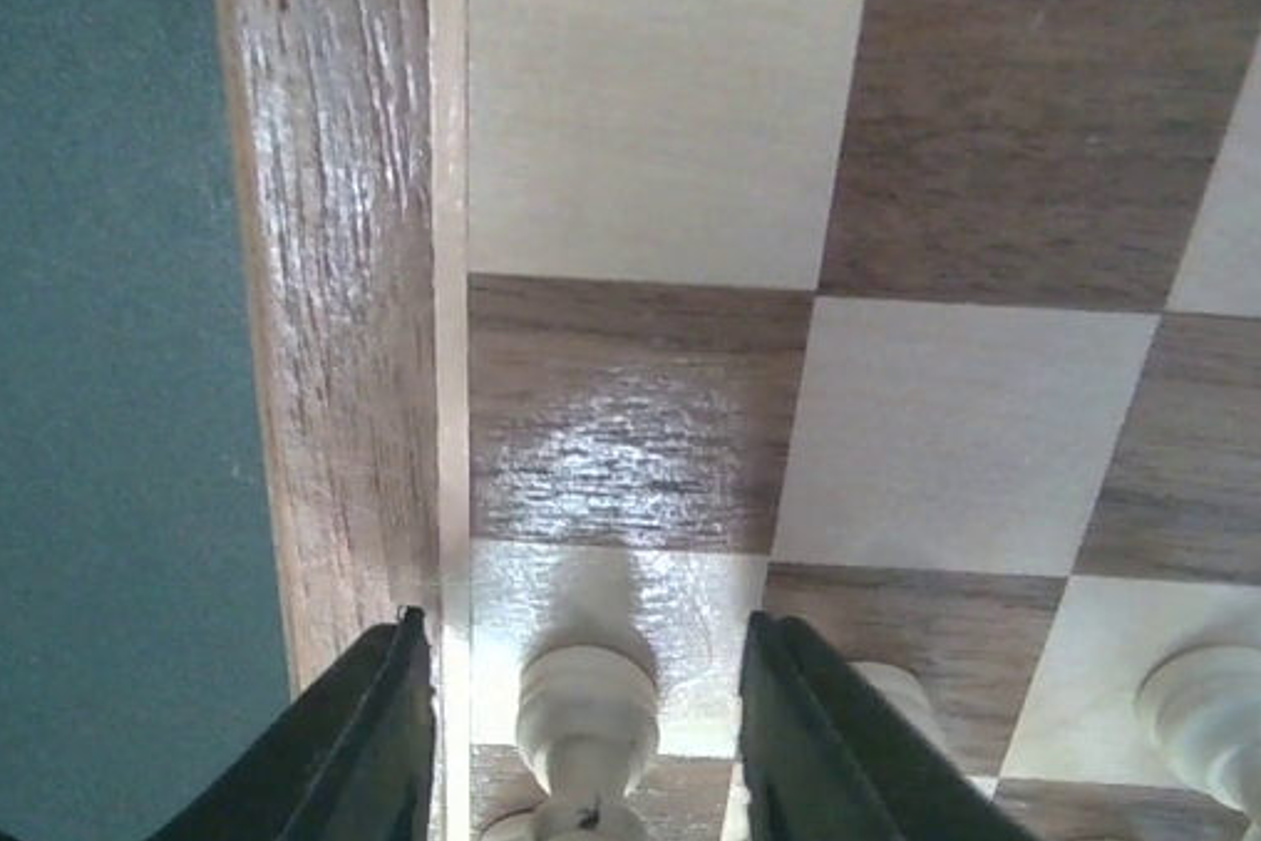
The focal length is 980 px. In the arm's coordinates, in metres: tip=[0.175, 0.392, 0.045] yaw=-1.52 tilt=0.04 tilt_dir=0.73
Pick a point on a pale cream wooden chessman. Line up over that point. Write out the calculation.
Pale cream wooden chessman: at (1239, 730)
Going straight down, the gripper lands at: (587, 612)
Offset right in the picture ≈ 0.065 m
Offset up in the picture ≈ -0.006 m
Picture right, in the arm's axes = (cos(yaw), sin(yaw)) = (cos(-1.52), sin(-1.52)) = (0.051, -0.999)
Picture up, in the arm's axes = (-sin(yaw), cos(yaw)) = (0.999, 0.051)
Move = offset right × picture right + offset up × picture up = 0.065 × (0.051, -0.999) + (-0.006) × (0.999, 0.051) = (-0.003, -0.065) m
Target = tip + move = (0.175, 0.392) + (-0.003, -0.065) = (0.172, 0.327) m
Length of the move = √((-0.003)² + (-0.065)²) = 0.065 m
Lined up before moving (within 0.02 m)? 0.065 ≥ 0.02, so no
